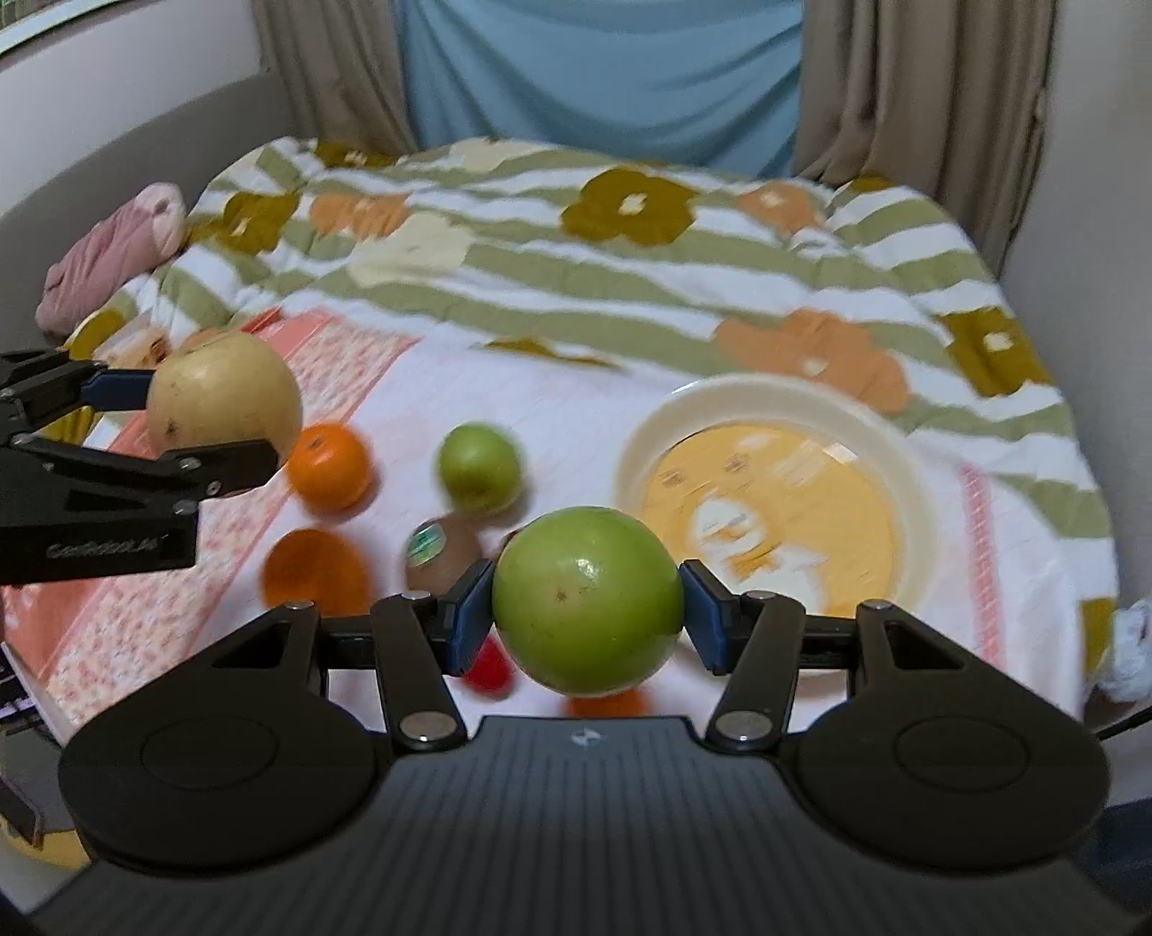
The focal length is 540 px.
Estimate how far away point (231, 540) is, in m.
0.30
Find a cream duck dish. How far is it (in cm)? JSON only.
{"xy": [764, 519], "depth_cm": 30.2}
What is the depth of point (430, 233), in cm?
93.5
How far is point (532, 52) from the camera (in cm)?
120.5
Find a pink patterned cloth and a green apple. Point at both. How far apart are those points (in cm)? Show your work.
Pink patterned cloth: pixel (166, 598), depth ≈ 26.8 cm
Green apple: pixel (587, 631), depth ≈ 10.8 cm
Gap across the image ≈ 28.6 cm
Depth gap = 26.8 − 10.8 = 16.0 cm
Total distance = √(gap across the image² + depth gap²) = √(28.6² + 16.0²) = 32.8 cm
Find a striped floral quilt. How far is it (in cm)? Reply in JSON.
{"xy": [649, 238], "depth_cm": 85.6}
